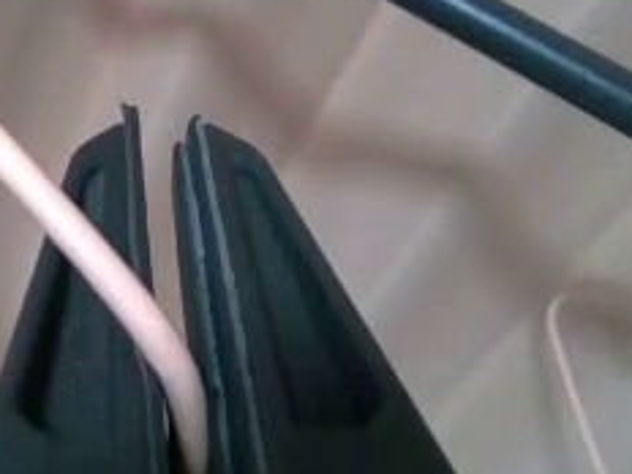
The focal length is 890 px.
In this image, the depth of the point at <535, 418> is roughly 66.3 centimeters.
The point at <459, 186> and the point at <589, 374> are 15.6 centimeters apart.
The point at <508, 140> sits 55.9 centimeters from the camera.
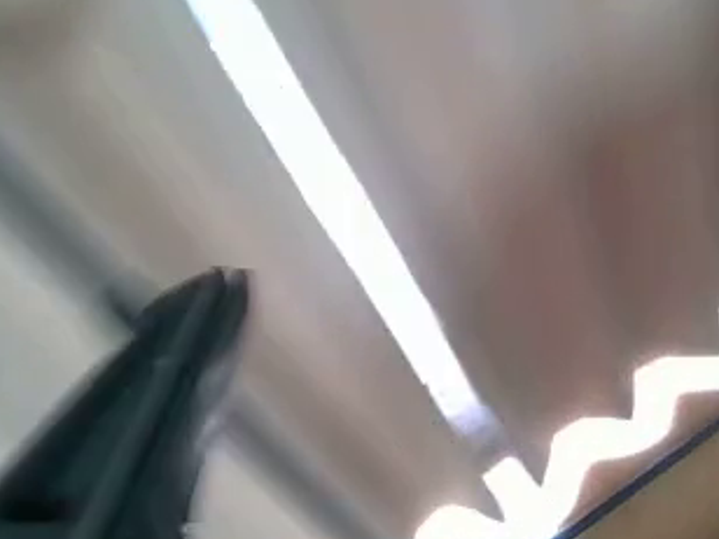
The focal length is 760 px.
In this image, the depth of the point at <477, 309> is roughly 85.9 centimeters.
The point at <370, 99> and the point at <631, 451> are 78.5 centimeters apart.
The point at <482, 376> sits 92.9 centimeters from the camera.
